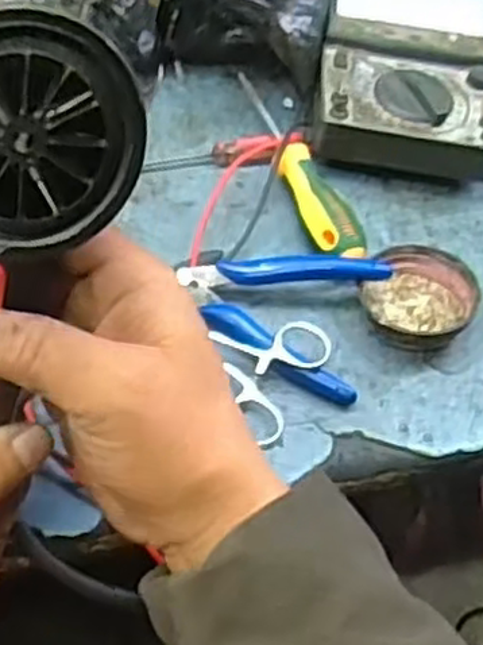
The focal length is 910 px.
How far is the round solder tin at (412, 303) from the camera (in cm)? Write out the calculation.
Edges: (359, 297), (480, 297)
Real size ~ 6.7 cm
Apparent size = 480 - 359 = 121 px
Distance = focal length * real size / apparent size = 910 * 6.7 / 121 = 50.4 cm
